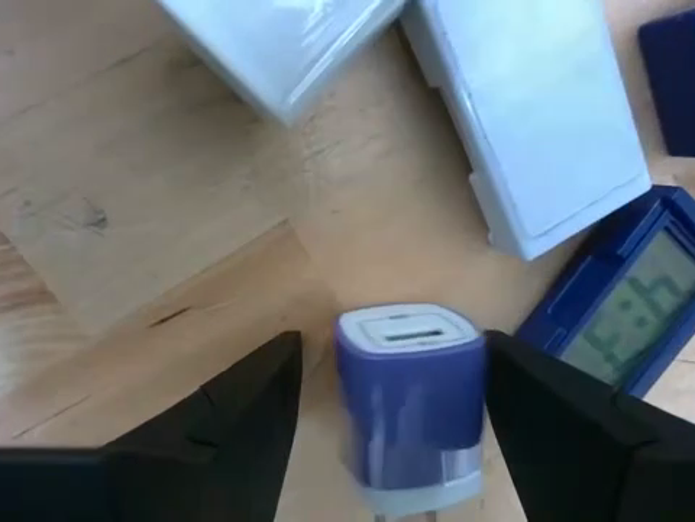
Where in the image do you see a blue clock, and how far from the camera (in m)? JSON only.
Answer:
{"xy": [634, 305], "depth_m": 0.111}

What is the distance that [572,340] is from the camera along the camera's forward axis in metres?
0.110

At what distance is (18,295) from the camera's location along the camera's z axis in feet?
0.300

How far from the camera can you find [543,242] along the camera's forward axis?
9.8cm

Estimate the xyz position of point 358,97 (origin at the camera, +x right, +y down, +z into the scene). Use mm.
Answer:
(2, -34, 98)

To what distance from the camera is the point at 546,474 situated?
3.04 inches

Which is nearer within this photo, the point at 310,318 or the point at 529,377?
the point at 529,377

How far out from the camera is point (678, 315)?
115 millimetres

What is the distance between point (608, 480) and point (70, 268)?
0.099 meters

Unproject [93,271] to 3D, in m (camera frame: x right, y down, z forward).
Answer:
(-0.051, 0.002, 0.094)

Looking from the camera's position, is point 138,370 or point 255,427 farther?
point 138,370

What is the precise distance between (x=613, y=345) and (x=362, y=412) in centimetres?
6.6

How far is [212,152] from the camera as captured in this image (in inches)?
3.68

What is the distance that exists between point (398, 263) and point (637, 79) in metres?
0.073

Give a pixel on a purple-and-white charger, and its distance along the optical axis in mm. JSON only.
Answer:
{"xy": [410, 392], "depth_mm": 86}

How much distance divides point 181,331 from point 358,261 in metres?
0.041

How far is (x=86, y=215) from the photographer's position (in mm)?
91

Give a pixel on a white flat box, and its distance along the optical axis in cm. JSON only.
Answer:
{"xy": [526, 109], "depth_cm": 9.0}

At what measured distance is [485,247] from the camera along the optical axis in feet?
0.370
